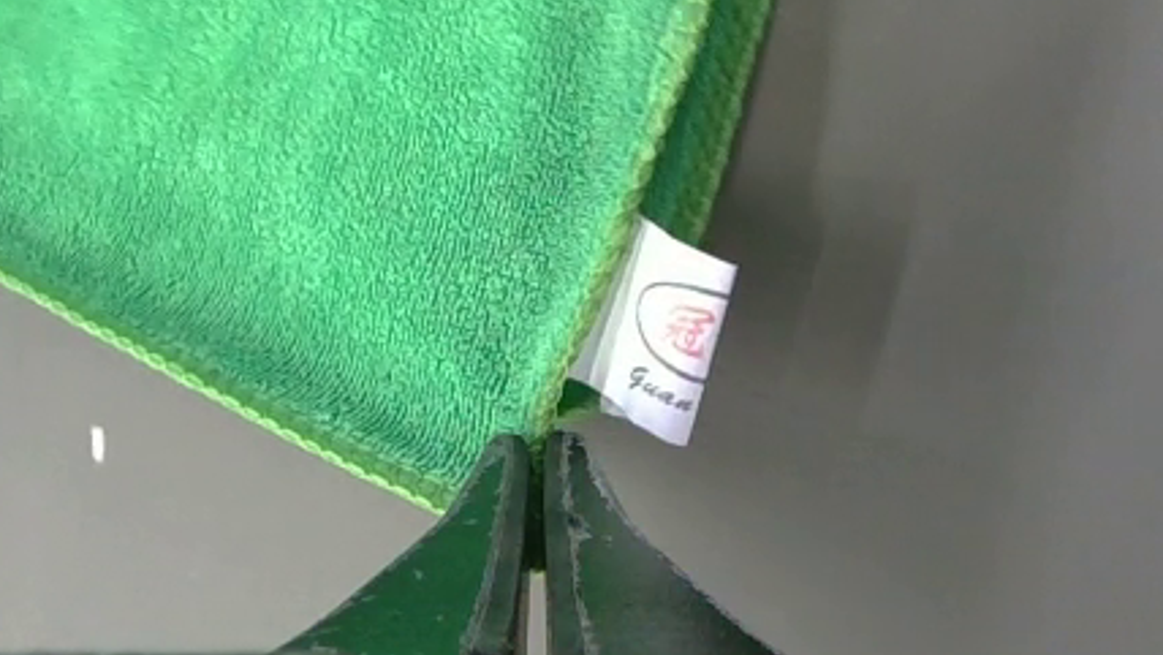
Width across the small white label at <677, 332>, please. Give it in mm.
18 millimeters.
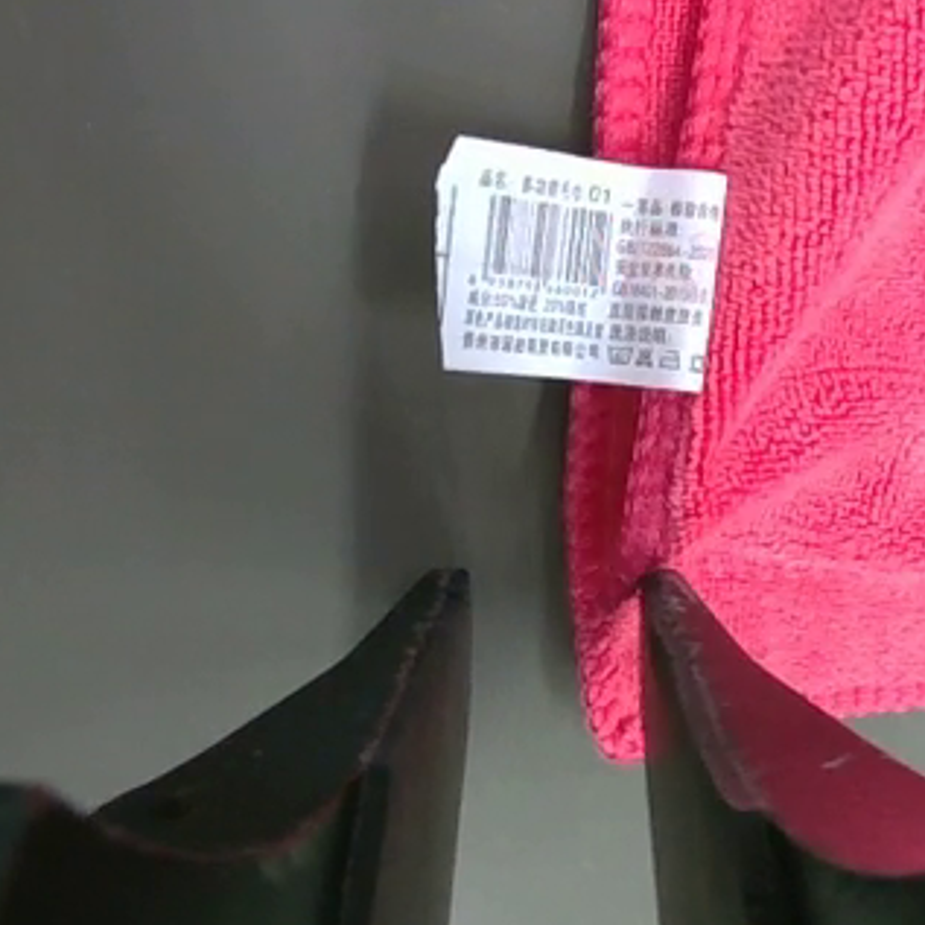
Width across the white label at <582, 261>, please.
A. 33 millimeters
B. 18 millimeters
A
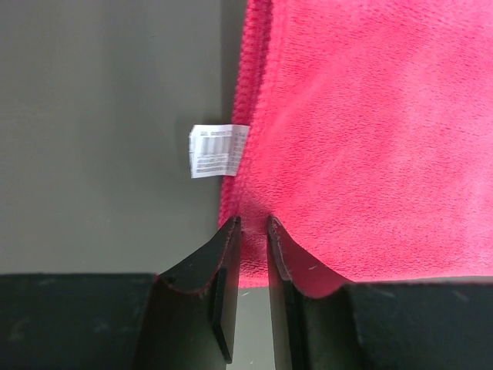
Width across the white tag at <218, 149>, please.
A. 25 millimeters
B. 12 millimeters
A
